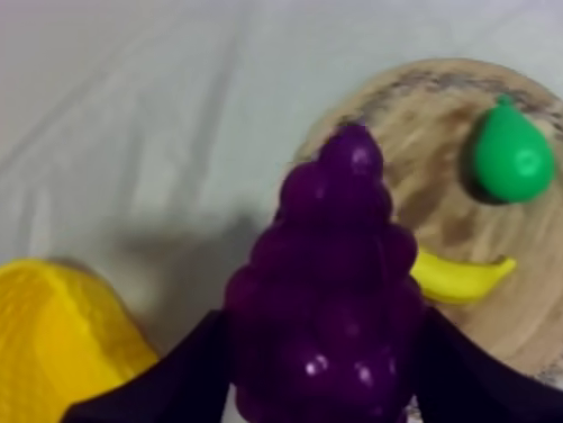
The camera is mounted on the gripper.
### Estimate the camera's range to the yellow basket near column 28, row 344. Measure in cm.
38.3

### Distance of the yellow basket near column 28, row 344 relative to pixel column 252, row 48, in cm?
38.0

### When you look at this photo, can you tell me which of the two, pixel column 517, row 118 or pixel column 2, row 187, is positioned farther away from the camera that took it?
pixel column 2, row 187

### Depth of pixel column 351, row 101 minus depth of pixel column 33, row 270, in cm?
8.1

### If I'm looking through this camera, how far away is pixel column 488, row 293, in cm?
34.9

